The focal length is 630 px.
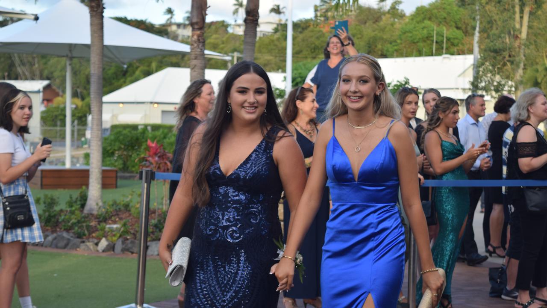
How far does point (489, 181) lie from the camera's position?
5.73 m

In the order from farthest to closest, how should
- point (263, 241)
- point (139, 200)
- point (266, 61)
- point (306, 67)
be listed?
point (266, 61) > point (306, 67) > point (139, 200) > point (263, 241)

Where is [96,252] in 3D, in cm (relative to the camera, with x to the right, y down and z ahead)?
(-249, 139, 891)

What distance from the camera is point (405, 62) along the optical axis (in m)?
49.7

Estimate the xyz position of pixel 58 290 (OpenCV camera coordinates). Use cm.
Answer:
(-236, 149, 693)

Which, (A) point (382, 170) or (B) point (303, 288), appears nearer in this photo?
(A) point (382, 170)

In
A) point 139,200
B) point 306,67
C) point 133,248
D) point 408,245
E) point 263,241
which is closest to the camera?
point 263,241

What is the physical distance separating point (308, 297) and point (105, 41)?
9.92 meters

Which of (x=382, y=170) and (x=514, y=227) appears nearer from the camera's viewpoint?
(x=382, y=170)

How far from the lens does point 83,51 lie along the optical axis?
16078 millimetres

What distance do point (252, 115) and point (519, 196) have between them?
12.3 feet

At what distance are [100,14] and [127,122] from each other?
39976 millimetres

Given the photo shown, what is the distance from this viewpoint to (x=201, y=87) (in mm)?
6152

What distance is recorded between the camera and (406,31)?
2867 inches

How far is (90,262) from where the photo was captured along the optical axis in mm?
8297

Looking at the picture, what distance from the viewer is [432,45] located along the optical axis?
7438 cm

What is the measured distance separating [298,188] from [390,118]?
2.14 ft

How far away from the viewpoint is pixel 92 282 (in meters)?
7.27

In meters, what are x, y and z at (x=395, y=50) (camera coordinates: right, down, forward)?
(14.11, -11.94, 72.94)

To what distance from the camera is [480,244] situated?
10578 mm

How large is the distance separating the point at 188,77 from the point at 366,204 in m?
41.6

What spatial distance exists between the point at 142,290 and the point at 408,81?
666 centimetres
